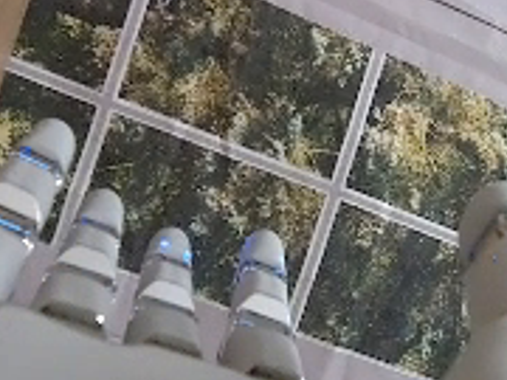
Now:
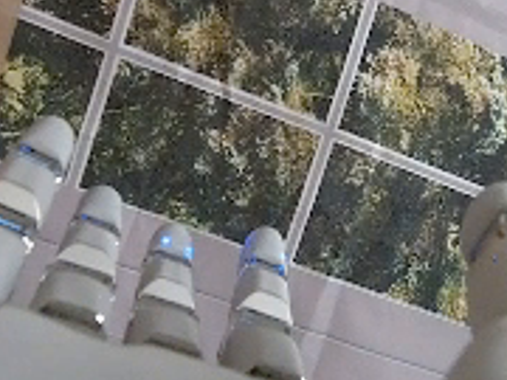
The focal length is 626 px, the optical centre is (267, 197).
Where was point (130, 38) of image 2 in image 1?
[125, 91]
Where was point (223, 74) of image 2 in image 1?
[223, 130]
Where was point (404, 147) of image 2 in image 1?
[414, 206]
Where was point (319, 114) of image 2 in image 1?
[324, 171]
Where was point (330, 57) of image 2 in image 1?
[336, 112]
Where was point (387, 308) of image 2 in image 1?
out of view
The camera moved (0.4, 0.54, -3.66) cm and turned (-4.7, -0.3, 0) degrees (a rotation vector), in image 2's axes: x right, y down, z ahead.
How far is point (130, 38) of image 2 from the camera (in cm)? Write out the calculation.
In image 1: (125, 91)
Lens distortion: small, but non-square pixels can throw off triangulation
Depth ≈ 53.0 cm
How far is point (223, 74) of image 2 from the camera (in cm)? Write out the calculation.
In image 1: (223, 130)
Lens distortion: small, but non-square pixels can throw off triangulation
Depth ≈ 54.2 cm
